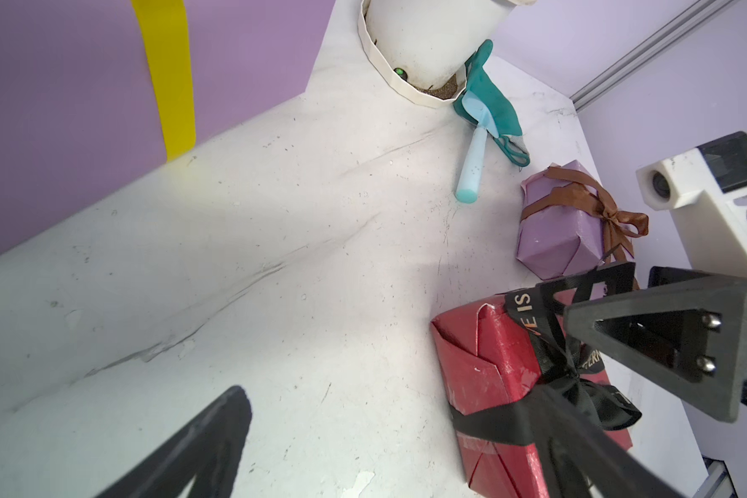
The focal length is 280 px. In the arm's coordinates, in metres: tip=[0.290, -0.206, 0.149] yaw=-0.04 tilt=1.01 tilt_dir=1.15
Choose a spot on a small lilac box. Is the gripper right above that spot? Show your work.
Small lilac box: at (557, 242)
Going straight down, the gripper lands at: (298, 392)
Error right in the image ≈ 0.259 m
Error up in the image ≈ 0.143 m
Image right, in the arm's axes = (cos(yaw), sin(yaw)) = (cos(-0.04), sin(-0.04)) = (0.999, -0.040)
Image up, in the arm's axes = (-sin(yaw), cos(yaw)) = (0.040, 0.999)
Move = error right · image right + error up · image up = 0.259 · (0.999, -0.040) + 0.143 · (0.040, 0.999) = (0.264, 0.132) m
New position = tip + move = (0.290, -0.206) + (0.264, 0.132) = (0.554, -0.074) m
Length of the move = √(0.264² + 0.132²) = 0.295 m
Lined up (within 0.02 m)? 0.295 ≥ 0.02, so no
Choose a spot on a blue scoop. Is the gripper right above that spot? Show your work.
Blue scoop: at (471, 172)
Going straight down, the gripper lands at: (298, 392)
Error right in the image ≈ 0.166 m
Error up in the image ≈ 0.221 m
Image right, in the arm's axes = (cos(yaw), sin(yaw)) = (cos(-0.04), sin(-0.04)) = (0.999, -0.040)
Image up, in the arm's axes = (-sin(yaw), cos(yaw)) = (0.040, 0.999)
Move = error right · image right + error up · image up = 0.166 · (0.999, -0.040) + 0.221 · (0.040, 0.999) = (0.175, 0.214) m
New position = tip + move = (0.290, -0.206) + (0.175, 0.214) = (0.465, 0.008) m
Length of the move = √(0.175² + 0.214²) = 0.276 m
Lined up (within 0.02 m)? 0.276 ≥ 0.02, so no
